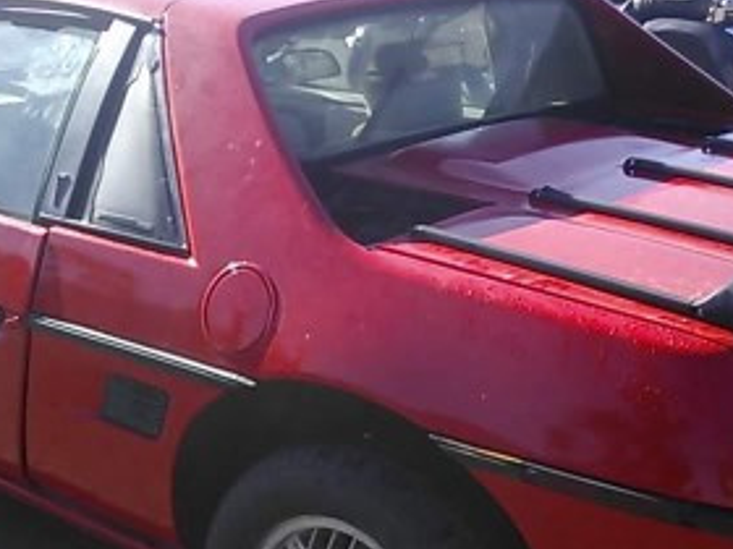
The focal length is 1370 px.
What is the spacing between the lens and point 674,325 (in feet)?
7.15

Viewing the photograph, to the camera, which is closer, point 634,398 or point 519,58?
point 634,398

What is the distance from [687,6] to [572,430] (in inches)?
226

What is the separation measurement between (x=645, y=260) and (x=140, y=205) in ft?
3.34

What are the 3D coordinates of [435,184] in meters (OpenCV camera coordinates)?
(0.14, -0.19, 2.89)

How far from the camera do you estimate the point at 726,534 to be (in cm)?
207

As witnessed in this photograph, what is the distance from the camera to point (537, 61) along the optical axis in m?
3.58

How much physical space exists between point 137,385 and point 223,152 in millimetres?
495

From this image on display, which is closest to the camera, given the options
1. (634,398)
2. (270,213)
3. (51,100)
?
(634,398)

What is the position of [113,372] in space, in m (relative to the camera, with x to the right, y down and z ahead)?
(-0.51, 0.20, 2.77)

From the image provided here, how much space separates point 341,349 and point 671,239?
67cm

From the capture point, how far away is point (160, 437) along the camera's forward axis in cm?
272

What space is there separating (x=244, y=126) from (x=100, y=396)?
0.63m

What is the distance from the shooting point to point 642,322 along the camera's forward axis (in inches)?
86.2

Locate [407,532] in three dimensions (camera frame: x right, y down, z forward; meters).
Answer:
(0.07, 0.44, 2.34)

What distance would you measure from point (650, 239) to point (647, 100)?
4.02ft

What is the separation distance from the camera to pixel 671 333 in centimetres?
216

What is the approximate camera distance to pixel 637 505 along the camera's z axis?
6.97 ft

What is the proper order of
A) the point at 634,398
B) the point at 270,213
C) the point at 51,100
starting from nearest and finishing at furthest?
the point at 634,398
the point at 270,213
the point at 51,100

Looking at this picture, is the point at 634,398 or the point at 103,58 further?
the point at 103,58

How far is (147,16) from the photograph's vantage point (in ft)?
9.73

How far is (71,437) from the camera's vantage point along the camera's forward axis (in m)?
2.91

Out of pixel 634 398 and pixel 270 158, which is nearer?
pixel 634 398
